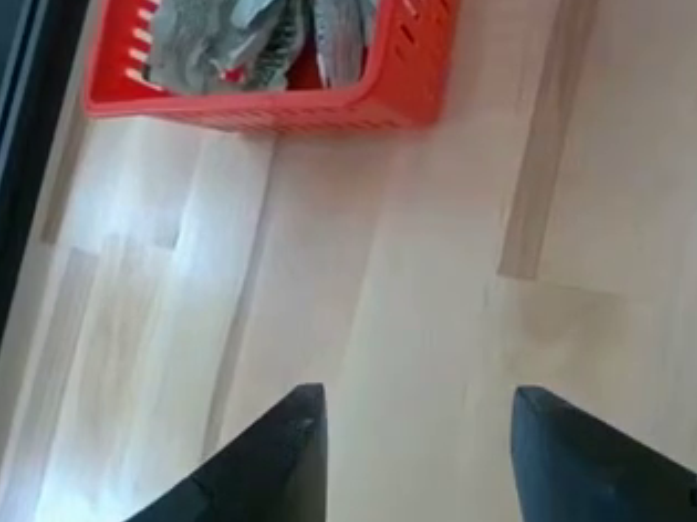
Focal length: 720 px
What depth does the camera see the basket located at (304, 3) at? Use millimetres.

247

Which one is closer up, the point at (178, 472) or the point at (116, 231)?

point at (178, 472)

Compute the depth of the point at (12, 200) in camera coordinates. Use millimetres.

326

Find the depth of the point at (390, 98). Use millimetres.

188

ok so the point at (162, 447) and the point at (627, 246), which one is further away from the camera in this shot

point at (162, 447)

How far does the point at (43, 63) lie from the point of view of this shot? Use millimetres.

329

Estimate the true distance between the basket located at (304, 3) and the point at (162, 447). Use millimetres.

167

